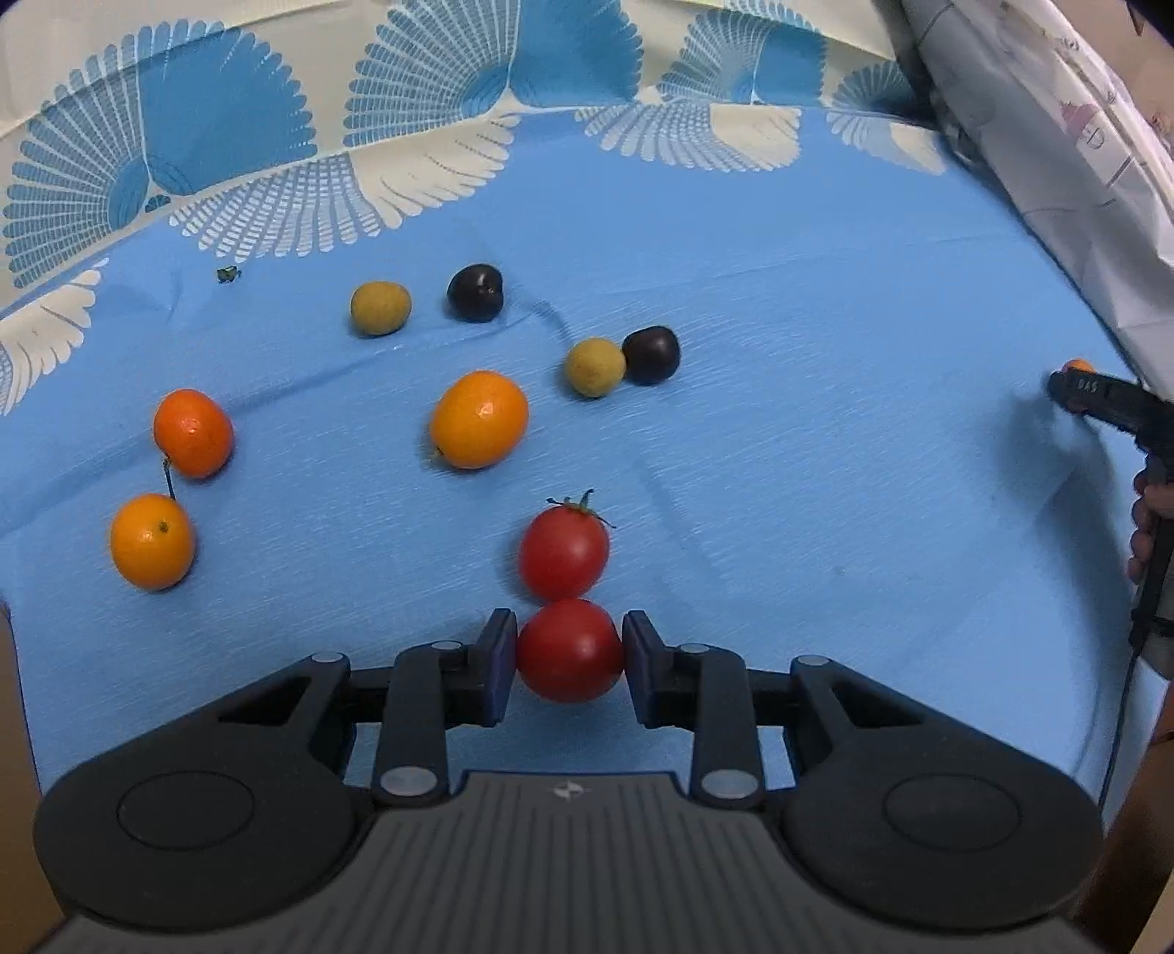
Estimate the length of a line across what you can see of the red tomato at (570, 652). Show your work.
Real span ~ 2.8 cm
Edge pixels: (570, 599), (570, 703)
Span in pixels = 703 - 599 = 104 px
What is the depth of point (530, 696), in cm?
17.1
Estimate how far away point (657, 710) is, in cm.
9.9
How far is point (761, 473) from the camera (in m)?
0.22
